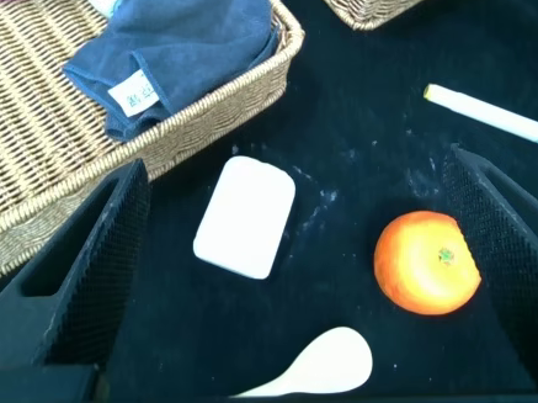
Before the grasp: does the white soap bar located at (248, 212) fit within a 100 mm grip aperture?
Yes
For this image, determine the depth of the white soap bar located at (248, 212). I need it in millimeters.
297 mm
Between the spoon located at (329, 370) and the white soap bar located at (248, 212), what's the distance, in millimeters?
125 mm
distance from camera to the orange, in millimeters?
267 mm
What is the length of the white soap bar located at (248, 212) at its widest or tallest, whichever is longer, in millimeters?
85 mm
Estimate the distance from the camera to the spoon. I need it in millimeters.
278 mm
